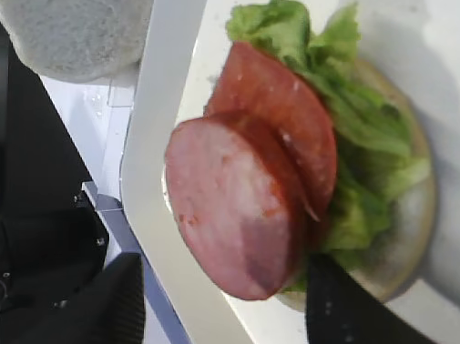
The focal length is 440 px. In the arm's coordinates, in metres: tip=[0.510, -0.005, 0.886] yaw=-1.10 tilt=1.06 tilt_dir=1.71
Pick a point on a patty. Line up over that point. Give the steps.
Patty: at (238, 201)
Where the gripper would land: (268, 278)
Error right in the picture ≈ -0.008 m
Error up in the picture ≈ 0.021 m
Picture right, in the arm's axes = (cos(yaw), sin(yaw)) = (cos(-1.10), sin(-1.10)) = (0.454, -0.891)
Picture up, in the arm's axes = (-sin(yaw), cos(yaw)) = (0.891, 0.454)
Move = error right × picture right + error up × picture up = -0.008 × (0.454, -0.891) + 0.021 × (0.891, 0.454) = (0.015, 0.017) m
Target = tip + move = (0.510, -0.005) + (0.015, 0.017) = (0.525, 0.012) m
Distance to move = √(0.015² + 0.017²) = 0.023 m
Lined up before the move (within 0.02 m)? 0.023 ≥ 0.02, so no
